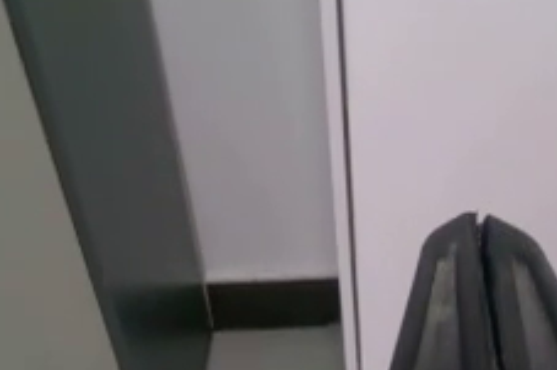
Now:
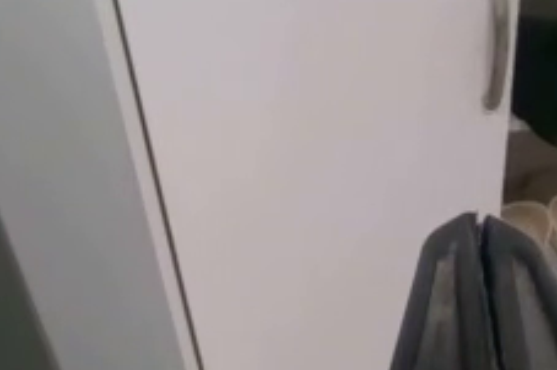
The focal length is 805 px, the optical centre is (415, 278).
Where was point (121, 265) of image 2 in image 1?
[271, 82]
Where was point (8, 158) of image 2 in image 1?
out of view
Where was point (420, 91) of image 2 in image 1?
out of view
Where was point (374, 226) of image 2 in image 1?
out of view
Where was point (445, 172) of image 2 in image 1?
out of view
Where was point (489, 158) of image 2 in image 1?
out of view
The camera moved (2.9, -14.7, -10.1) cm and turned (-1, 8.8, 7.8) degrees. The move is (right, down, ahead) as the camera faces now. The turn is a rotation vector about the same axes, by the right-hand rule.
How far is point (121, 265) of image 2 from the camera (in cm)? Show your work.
Match in image 1: (271, 82)
Lens distortion: small
Corrected for the turn = (271, 82) rotated by (1, -8.8, -7.8) degrees = (110, 89)
Shift in y = 89 - 265 = -176 px
Pixels from centre = 89 - 278 = -189 px
Depth = (focal length × move down - pixels from centre × move ahead) / shift = (805 × (-14.7) - (-189) × (-10.1)) / (-176) = (-11833.5 - 1908.9) / (-176) = -13742.4 / (-176) = 78.1 cm
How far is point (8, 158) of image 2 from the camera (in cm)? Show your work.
Match in image 1: out of view, so can't triangulate
Depth ≈ 68.1 cm
